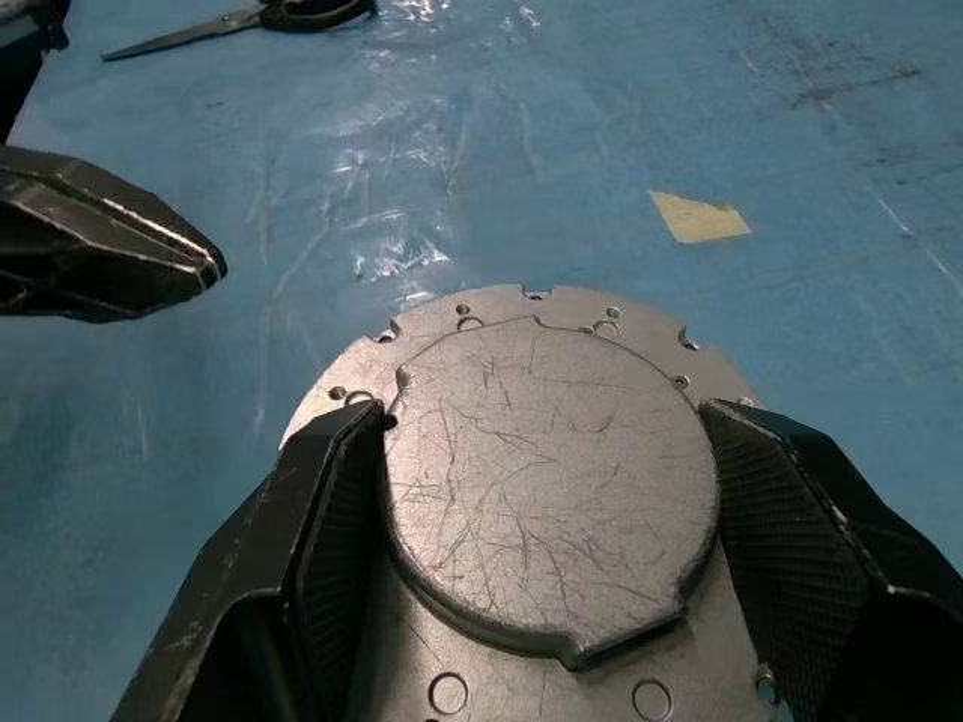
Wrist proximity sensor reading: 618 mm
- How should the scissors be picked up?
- Grip them by the handles with the blades closed, keeping clear of the tips.
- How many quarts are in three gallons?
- There are 12 quarts in three gallons.
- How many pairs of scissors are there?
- One pair.
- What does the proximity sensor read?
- The proximity sensor reads 618 mm.
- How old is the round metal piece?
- Can't tell from the photo.
